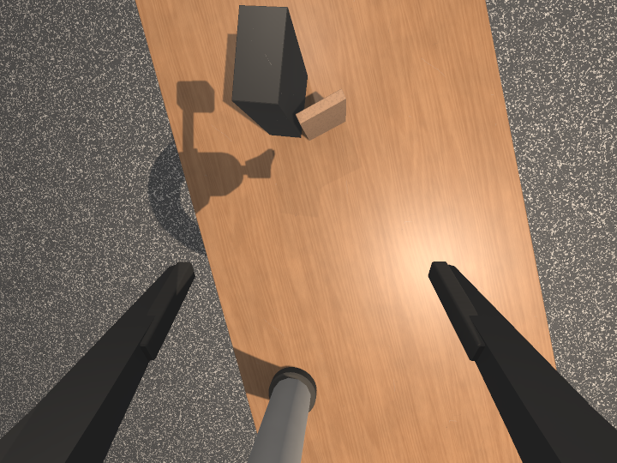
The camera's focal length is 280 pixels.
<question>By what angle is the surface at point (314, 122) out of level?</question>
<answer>90 deg</answer>
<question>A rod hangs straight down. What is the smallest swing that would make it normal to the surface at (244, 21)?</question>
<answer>0 deg</answer>
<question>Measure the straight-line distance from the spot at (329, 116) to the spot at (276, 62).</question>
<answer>12 centimeters</answer>
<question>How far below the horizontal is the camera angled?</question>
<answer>81 deg</answer>
